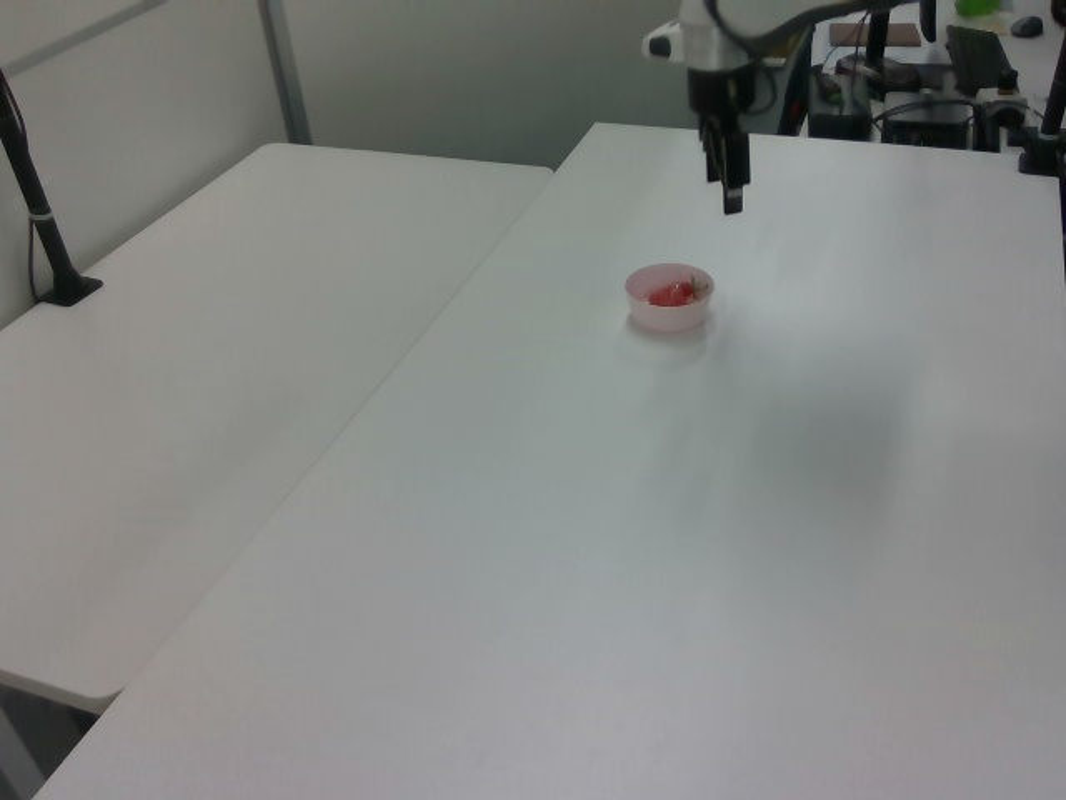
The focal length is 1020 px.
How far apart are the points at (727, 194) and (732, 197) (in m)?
0.008
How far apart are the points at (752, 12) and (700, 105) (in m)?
0.197
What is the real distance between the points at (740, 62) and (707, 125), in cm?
10.4
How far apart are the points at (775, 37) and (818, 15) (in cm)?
4.5
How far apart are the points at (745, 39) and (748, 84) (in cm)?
15.6
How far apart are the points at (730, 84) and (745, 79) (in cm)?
1.7
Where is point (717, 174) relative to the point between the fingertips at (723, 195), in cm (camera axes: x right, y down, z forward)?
-0.3, -3.3, 3.0
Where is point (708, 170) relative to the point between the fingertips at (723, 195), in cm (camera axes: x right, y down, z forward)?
-1.4, -3.6, 2.6
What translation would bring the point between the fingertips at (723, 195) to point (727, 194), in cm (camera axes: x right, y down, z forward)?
-0.6, 0.9, -5.5
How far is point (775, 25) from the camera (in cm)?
95.2
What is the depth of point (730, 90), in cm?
112.0
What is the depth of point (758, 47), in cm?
98.5
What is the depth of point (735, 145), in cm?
112.6
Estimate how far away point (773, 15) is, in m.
0.945
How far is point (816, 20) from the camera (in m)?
0.941
